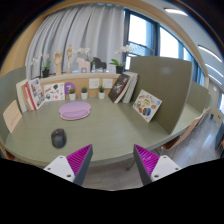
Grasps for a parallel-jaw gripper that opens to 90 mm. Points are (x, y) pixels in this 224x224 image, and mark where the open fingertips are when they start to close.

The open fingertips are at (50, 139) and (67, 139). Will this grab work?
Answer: Yes

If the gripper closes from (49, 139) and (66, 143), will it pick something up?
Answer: Yes

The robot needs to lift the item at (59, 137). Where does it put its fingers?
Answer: [[50, 138], [67, 140]]

